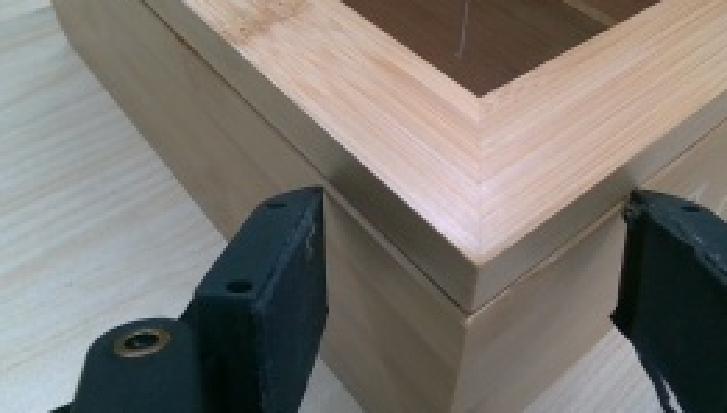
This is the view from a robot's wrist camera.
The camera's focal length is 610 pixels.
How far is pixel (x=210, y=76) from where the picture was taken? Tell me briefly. The depth of pixel (x=210, y=76) is 11.8 centimetres.
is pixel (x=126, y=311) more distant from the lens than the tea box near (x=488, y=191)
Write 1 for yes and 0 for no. 1
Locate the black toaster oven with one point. I don't see any black toaster oven in this image.
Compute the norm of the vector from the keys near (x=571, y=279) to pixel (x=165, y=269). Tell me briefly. This photo doesn't show any keys.
